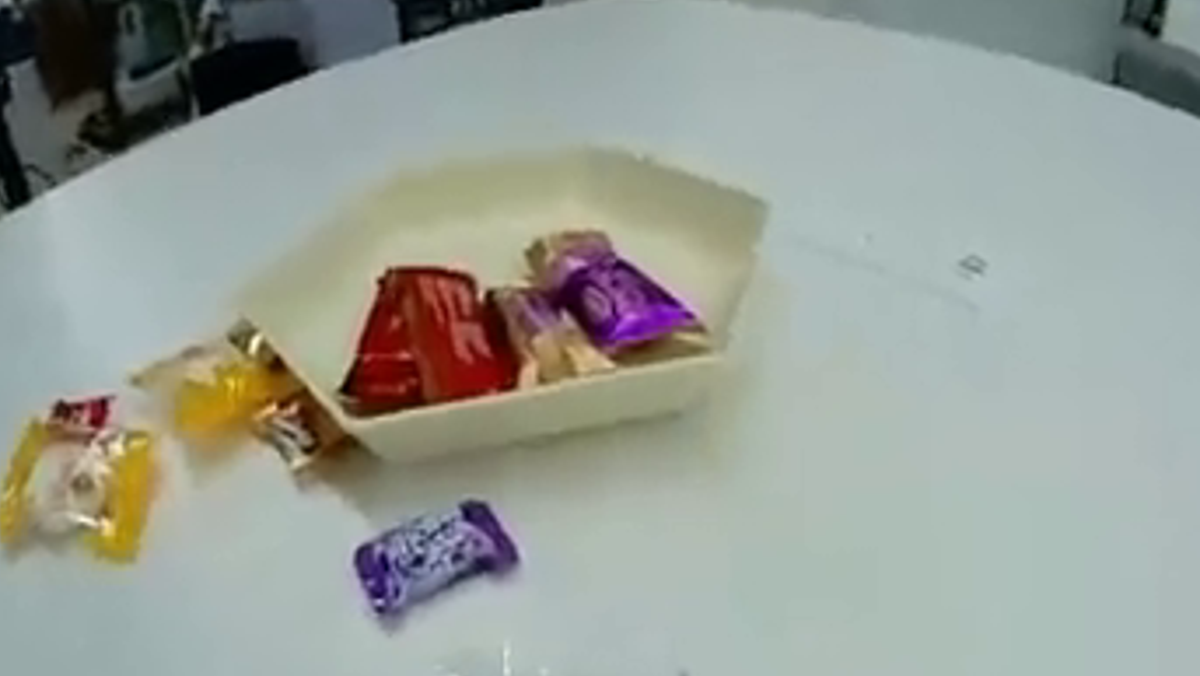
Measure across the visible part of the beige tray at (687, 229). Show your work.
Actual size ≈ 20.3 cm
Edge pixels: (270, 342), (754, 250)
Size in pixels = √((754 − 270)² + (342 − 250)²) = 493 px
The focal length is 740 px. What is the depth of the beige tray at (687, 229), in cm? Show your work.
Distance = focal length × actual size ÷ size in pixels = 740 × 20.3 ÷ 493 = 30.5 cm
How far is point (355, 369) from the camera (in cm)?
25.6
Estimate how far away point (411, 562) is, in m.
0.200
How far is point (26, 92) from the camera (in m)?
2.976
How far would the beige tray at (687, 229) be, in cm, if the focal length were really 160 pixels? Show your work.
Distance = focal length × actual size ÷ size in pixels = 160 × 20.3 ÷ 493 = 6.6 cm
